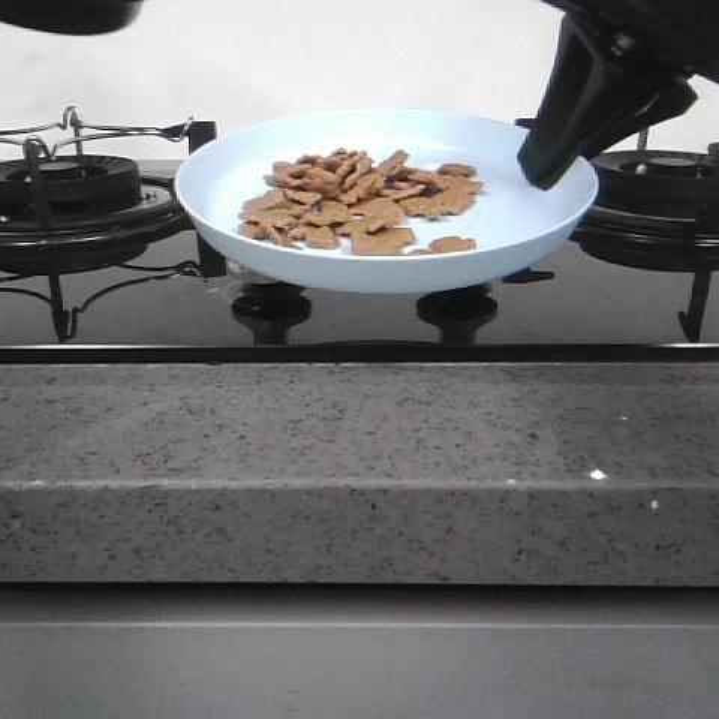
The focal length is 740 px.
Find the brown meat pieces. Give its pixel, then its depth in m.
(358, 202), 0.328 m
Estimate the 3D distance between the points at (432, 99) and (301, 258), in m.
0.56
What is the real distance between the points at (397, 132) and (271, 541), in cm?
25.4
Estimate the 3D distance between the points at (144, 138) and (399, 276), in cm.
60.8
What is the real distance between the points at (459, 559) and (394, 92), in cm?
61.9
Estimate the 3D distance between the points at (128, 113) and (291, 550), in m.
0.66
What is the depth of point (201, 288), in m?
0.84
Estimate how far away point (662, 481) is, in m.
0.23
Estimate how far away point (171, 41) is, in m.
0.75
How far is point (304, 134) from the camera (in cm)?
40.1
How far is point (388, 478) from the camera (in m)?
0.23
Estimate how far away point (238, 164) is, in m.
0.38
